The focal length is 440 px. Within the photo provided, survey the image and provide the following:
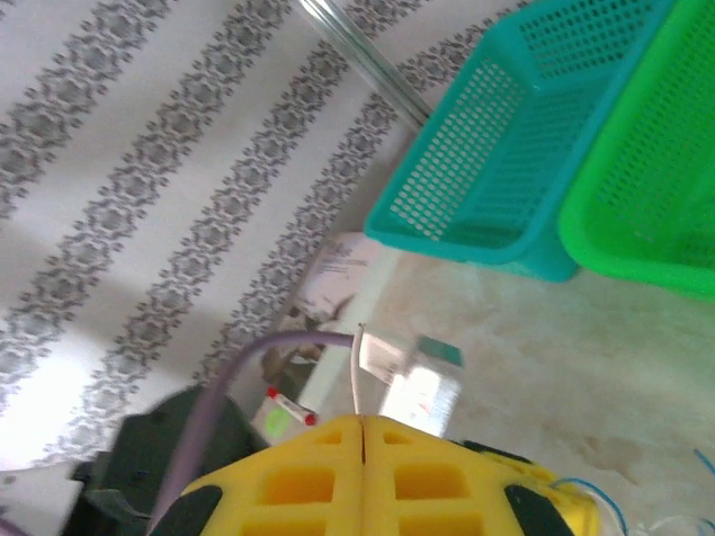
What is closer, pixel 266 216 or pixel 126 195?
pixel 126 195

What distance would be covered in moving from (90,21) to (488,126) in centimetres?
56.4

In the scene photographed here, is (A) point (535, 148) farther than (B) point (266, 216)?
No

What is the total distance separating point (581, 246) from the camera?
0.307 m

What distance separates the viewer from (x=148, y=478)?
0.178 m

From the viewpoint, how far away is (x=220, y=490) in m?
0.062

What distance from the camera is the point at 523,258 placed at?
1.113 ft

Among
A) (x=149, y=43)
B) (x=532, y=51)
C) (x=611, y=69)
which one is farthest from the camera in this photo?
(x=149, y=43)

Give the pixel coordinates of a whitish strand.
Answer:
(355, 374)

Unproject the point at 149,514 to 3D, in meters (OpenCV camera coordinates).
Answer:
(-0.080, 0.094, 0.167)

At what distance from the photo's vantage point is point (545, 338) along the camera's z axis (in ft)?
1.317

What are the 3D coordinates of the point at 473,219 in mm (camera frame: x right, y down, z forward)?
(148, -62, 567)

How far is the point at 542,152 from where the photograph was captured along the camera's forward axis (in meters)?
0.536

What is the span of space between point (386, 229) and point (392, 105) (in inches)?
16.02

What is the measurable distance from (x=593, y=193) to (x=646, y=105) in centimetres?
8.9

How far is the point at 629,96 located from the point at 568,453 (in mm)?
282

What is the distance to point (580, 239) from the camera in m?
0.312

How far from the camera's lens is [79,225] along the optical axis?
2.058ft
